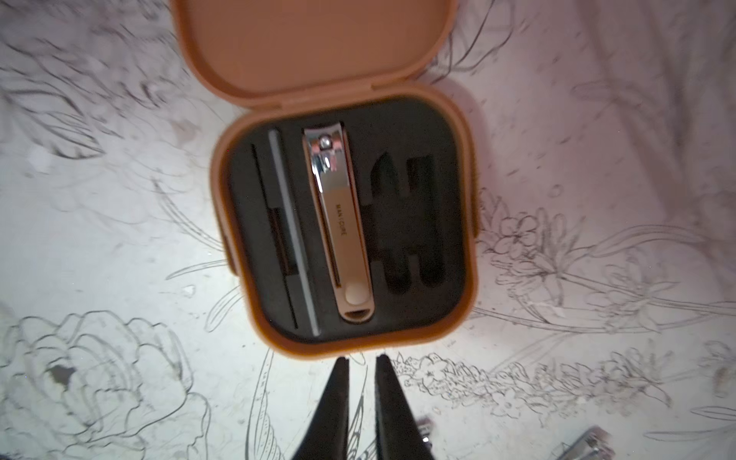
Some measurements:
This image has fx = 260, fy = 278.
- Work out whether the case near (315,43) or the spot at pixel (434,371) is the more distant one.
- The spot at pixel (434,371)
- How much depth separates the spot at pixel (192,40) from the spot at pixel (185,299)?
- 2.9 centimeters
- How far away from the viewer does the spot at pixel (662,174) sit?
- 12.4 centimeters
